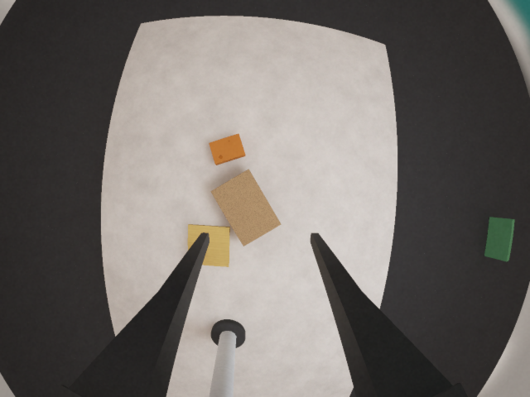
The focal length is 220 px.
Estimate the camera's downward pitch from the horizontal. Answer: Roughly 86 deg
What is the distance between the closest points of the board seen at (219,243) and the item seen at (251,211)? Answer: Roughly 0.9 cm
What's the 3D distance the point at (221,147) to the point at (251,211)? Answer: Roughly 15.5 cm
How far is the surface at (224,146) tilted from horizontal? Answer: Roughly 1 deg
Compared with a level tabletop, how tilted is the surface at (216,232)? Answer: Roughly 0 deg
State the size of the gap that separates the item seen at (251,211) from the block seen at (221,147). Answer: Roughly 3.5 cm
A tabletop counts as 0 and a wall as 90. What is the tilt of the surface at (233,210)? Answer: Roughly 0 deg
